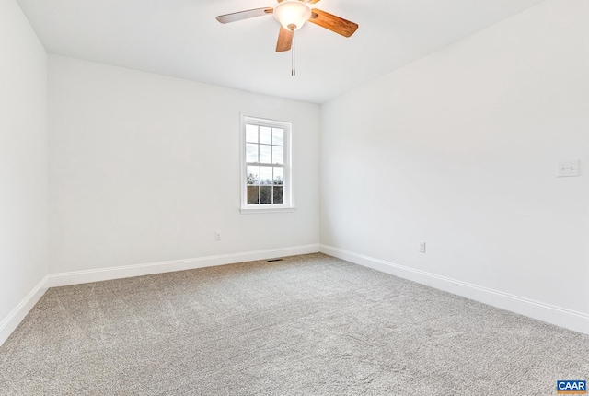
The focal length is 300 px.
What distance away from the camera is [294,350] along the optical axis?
1926 mm

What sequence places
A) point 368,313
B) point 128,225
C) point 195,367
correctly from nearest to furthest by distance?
1. point 195,367
2. point 368,313
3. point 128,225

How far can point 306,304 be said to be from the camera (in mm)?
2730

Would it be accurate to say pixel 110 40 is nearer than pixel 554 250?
No

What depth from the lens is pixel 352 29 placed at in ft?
7.58

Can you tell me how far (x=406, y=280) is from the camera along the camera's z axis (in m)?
3.45

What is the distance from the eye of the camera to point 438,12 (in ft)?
8.20

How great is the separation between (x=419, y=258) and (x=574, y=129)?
1806mm

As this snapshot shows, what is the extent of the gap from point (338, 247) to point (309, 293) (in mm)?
1703

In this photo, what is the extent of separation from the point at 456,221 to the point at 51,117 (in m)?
4.46

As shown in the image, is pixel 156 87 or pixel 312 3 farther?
pixel 156 87

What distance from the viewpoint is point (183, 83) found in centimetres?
394

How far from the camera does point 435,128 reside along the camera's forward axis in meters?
3.21

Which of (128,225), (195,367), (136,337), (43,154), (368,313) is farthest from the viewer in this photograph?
(128,225)

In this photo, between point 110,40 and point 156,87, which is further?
point 156,87

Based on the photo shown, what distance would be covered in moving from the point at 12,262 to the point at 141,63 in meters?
2.41

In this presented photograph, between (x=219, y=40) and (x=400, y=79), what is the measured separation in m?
2.14

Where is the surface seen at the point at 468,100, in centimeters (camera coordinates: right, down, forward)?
(170, -95, 289)

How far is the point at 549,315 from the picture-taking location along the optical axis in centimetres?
235

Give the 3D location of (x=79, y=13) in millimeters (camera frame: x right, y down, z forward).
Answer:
(-1833, -1574, 2523)

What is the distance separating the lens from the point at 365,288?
3.16 m

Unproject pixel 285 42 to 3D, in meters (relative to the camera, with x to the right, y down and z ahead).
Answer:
(-0.07, -1.32, 2.52)

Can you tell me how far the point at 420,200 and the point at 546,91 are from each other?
1459 mm
